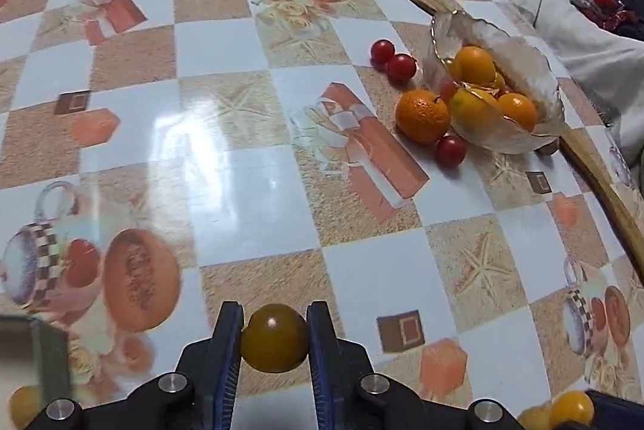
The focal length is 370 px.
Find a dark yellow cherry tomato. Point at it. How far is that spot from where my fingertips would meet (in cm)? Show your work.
Where the fingertips would meet: at (274, 313), depth ≈ 13.1 cm
Dark yellow cherry tomato: at (275, 348), depth ≈ 10.8 cm
Forward = object depth - fingertip depth = 10.8 - 13.1 = -2.3 cm
Right of the fingertips ≈ 0.0 cm
Down from the fingertips ≈ 0.5 cm
Total distance = √(forward² + right² + down²) = √((-2.3)² + 0.0² + 0.5²) = 2.4 cm
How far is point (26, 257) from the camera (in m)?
0.168
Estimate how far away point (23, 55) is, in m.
0.232
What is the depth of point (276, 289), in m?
0.179
